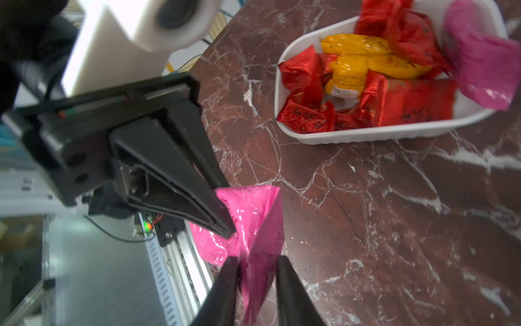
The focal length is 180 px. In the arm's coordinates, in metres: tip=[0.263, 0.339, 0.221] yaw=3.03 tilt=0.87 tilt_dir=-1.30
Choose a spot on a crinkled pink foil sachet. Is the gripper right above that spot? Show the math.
Crinkled pink foil sachet: pixel (254, 209)
Where the gripper would land: (256, 265)
Offset right in the image: about 0.002 m
Offset up in the image: about 0.025 m
Image right, in the arm's axes = (cos(yaw), sin(yaw)) = (cos(3.03), sin(3.03)) = (-0.994, 0.111)
Image up, in the arm's axes = (-sin(yaw), cos(yaw)) = (-0.111, -0.994)
Move = offset right * image right + offset up * image up = 0.002 * (-0.994, 0.111) + 0.025 * (-0.111, -0.994) = (-0.005, -0.025) m
Goal = tip + move = (0.263, 0.339) + (-0.005, -0.025) = (0.258, 0.314) m
Length of the move = sqrt((-0.005)^2 + (-0.025)^2) = 0.025 m
Lined up (within 0.02 m)? 0.025 >= 0.02, so no
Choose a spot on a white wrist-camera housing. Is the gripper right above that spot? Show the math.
White wrist-camera housing: pixel (146, 27)
Where the gripper would land: (256, 265)
Offset right in the image: about -0.014 m
Offset up in the image: about 0.081 m
Image right, in the arm's axes = (cos(yaw), sin(yaw)) = (cos(3.03), sin(3.03)) = (-0.994, 0.111)
Image up, in the arm's axes = (-sin(yaw), cos(yaw)) = (-0.111, -0.994)
Move = offset right * image right + offset up * image up = -0.014 * (-0.994, 0.111) + 0.081 * (-0.111, -0.994) = (0.005, -0.082) m
Goal = tip + move = (0.263, 0.339) + (0.005, -0.082) = (0.268, 0.257) m
Length of the move = sqrt(0.005^2 + (-0.082)^2) = 0.082 m
Lined up (within 0.02 m)? 0.082 >= 0.02, so no
